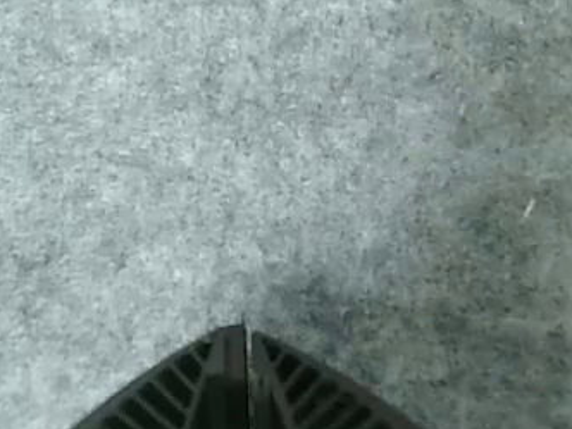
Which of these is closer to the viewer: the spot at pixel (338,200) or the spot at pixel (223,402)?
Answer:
The spot at pixel (223,402), it seems.
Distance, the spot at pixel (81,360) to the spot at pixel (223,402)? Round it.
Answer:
I'd say 5 cm.
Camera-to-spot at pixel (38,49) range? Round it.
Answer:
Around 17 cm.
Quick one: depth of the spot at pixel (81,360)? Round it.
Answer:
I'd say 15 cm.
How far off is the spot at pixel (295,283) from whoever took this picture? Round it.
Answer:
Its depth is about 16 cm.
